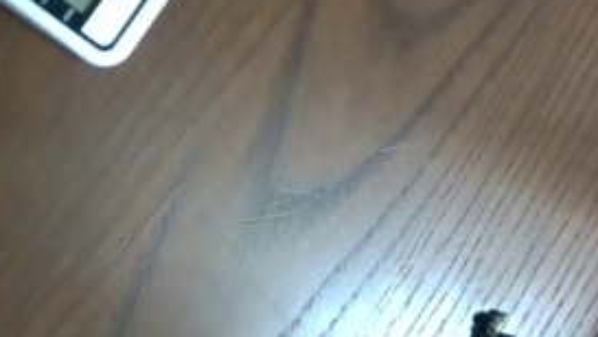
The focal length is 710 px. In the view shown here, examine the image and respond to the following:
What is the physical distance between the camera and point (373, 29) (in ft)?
1.041

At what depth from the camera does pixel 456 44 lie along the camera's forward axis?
0.330 metres

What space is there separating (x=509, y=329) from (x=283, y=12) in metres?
0.170

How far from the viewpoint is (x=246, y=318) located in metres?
0.301

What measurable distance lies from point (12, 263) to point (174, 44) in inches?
4.34

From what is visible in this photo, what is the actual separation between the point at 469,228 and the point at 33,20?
8.10 inches

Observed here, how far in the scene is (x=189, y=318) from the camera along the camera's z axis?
29.3cm

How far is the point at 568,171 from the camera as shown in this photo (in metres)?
0.348

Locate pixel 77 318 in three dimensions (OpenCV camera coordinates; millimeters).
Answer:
(-88, 60, 278)

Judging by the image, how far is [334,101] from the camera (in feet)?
1.023

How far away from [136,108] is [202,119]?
0.091 feet

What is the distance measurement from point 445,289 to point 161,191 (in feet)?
0.432

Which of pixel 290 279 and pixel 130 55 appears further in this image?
pixel 290 279

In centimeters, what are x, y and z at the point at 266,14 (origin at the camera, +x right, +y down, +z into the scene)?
(-1.4, -6.5, 30.1)

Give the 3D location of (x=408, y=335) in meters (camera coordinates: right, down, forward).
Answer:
(0.044, 0.071, 0.324)

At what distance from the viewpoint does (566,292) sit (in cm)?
34.9

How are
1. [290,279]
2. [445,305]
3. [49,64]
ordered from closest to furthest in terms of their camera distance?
[49,64]
[290,279]
[445,305]

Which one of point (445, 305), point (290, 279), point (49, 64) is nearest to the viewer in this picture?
point (49, 64)

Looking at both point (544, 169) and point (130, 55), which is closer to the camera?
point (130, 55)

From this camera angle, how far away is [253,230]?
11.85 inches

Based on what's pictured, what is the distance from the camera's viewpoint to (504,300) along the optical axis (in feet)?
1.112

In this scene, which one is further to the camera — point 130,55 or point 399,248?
point 399,248
